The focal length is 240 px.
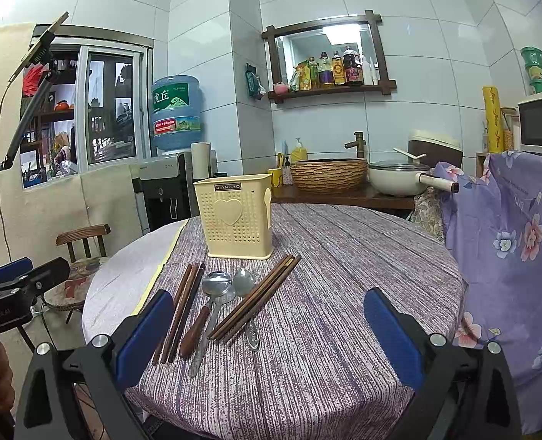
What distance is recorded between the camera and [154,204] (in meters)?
1.130

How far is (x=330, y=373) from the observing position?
0.601 feet

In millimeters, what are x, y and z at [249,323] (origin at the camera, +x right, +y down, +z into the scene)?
(-26, 126, 269)

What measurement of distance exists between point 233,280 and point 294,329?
0.133 m

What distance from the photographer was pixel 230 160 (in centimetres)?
118.0

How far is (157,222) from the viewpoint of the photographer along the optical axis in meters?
1.166

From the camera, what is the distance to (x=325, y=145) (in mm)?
1338

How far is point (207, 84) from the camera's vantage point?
1.098m

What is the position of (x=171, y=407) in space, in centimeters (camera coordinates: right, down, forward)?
(-8.8, 16.7, 14.7)

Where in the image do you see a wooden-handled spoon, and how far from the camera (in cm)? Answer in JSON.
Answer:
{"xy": [206, 305], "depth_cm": 30.9}

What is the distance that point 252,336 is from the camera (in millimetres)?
246

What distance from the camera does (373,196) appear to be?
902 mm

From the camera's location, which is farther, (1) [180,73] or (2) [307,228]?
(1) [180,73]

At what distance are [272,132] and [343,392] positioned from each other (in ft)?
4.782

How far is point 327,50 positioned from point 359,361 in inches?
60.20

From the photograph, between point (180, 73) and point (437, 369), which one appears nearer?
point (437, 369)

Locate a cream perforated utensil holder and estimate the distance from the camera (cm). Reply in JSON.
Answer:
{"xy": [235, 220], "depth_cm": 43.5}

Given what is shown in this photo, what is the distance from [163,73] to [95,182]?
812 mm

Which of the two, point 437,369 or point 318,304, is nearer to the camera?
point 437,369
